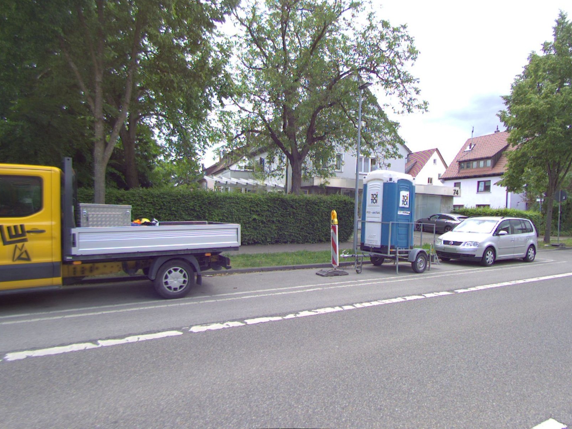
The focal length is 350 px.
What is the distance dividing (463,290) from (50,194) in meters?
7.65

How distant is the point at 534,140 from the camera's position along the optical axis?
17749 mm

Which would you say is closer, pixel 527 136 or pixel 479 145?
pixel 527 136

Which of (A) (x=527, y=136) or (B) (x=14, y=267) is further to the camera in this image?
(A) (x=527, y=136)

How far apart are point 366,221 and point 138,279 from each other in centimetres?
614

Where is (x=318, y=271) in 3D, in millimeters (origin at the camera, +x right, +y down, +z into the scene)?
(844, 1409, 9060)

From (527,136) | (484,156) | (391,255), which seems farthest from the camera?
(484,156)

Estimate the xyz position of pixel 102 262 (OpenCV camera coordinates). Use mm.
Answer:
(-3212, 813, 6224)

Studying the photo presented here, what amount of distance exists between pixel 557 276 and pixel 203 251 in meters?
9.04

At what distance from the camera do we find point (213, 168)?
49.5 metres

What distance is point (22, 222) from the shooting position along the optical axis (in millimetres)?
5281

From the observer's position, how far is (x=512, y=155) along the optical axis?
65.4 ft

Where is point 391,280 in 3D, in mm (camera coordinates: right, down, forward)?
(2446, 1471, 8090)

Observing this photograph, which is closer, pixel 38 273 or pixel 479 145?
pixel 38 273

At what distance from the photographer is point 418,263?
9905mm

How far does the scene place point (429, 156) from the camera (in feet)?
188

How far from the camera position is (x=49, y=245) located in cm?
545

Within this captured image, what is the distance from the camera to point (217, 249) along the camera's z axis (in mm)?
6707

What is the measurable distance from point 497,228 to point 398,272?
4.82m

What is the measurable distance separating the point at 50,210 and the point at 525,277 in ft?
33.8

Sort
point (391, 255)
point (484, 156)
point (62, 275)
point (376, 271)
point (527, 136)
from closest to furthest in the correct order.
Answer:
point (62, 275) → point (376, 271) → point (391, 255) → point (527, 136) → point (484, 156)

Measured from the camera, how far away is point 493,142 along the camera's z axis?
45.9m

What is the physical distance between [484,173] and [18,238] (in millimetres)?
47963
